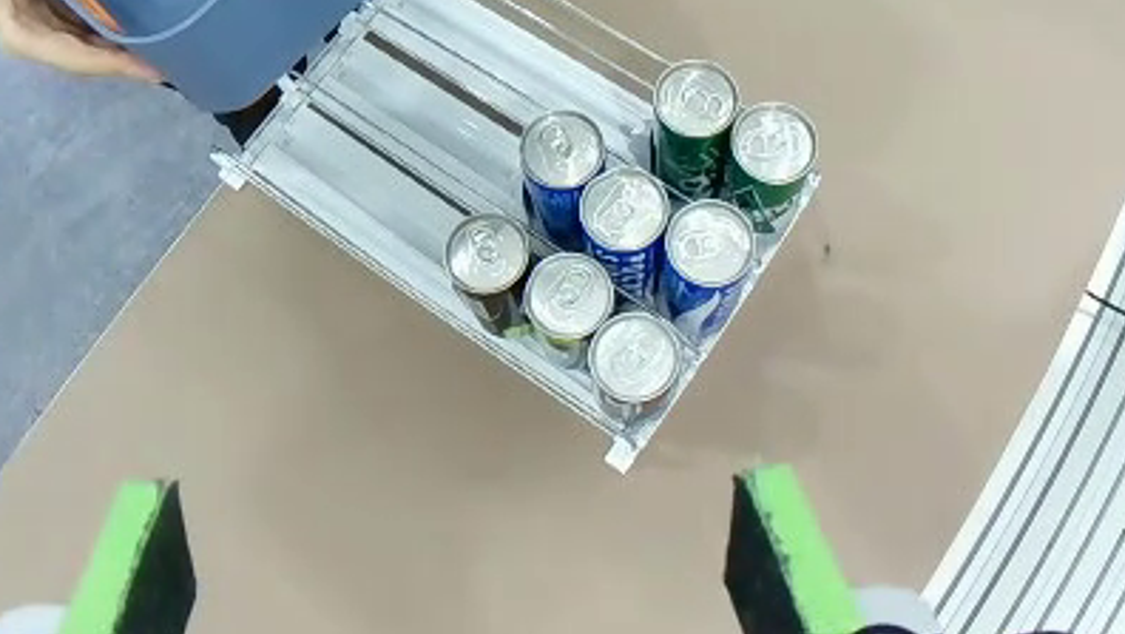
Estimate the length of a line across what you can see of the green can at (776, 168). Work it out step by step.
Physical size ≈ 4.9 cm
Edges: (732, 146), (806, 183)
Size in the image = √((806 − 732)² + (183 − 146)²) = 83 px
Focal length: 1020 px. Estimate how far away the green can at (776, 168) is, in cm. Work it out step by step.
Depth = focal length × physical size ÷ size in the image = 1020 × 4.9 ÷ 83 = 60.2 cm
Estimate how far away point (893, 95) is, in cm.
73.0
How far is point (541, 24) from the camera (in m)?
0.79
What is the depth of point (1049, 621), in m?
0.69
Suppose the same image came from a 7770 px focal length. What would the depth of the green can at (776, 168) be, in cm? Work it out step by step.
Depth = focal length × physical size ÷ size in the image = 7770 × 4.9 ÷ 83 = 458.7 cm
